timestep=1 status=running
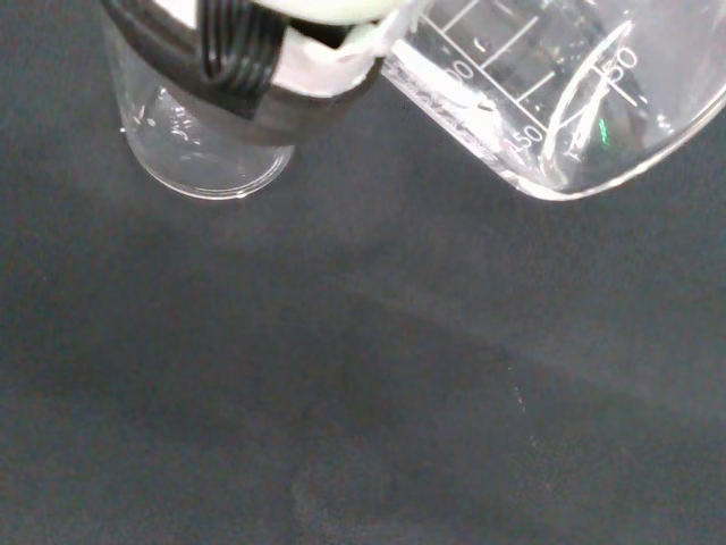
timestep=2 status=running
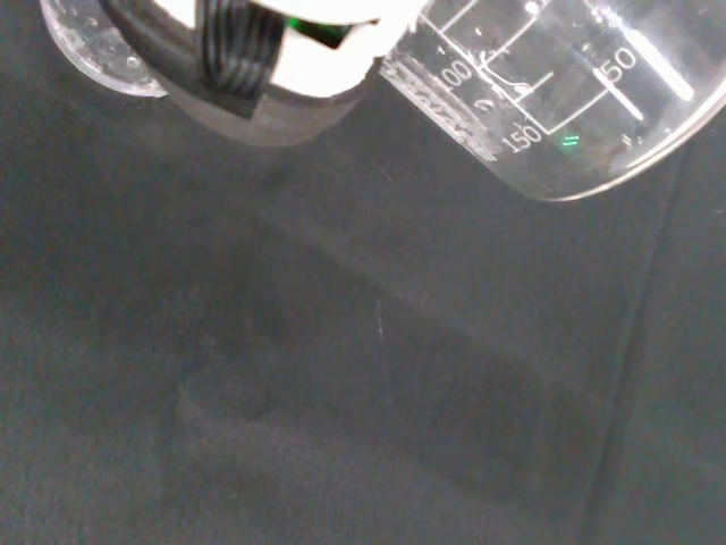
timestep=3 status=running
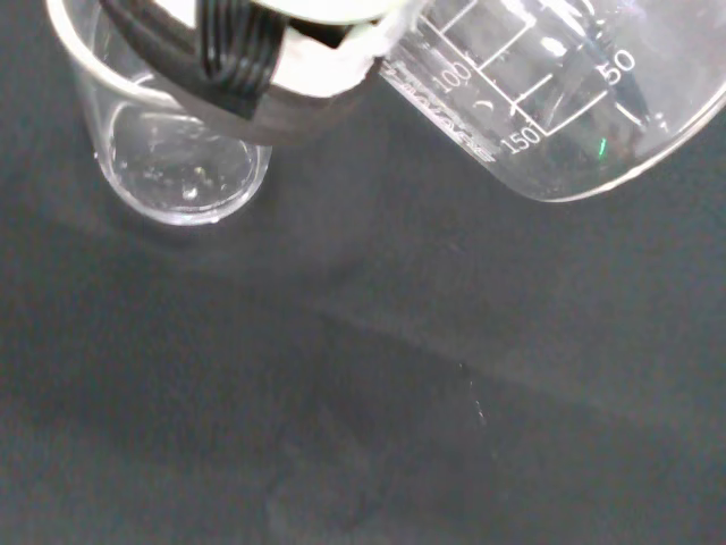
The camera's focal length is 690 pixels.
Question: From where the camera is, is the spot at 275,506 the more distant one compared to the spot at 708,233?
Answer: no

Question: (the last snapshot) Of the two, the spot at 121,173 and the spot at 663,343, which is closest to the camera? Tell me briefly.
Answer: The spot at 121,173 sits closer.

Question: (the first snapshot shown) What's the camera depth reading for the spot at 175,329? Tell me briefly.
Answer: It's 0.236 m away.

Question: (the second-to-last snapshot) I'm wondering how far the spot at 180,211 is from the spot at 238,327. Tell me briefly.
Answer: About 0.048 m, straight-line.

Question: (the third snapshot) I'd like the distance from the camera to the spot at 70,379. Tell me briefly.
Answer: I'd estimate 0.240 m.

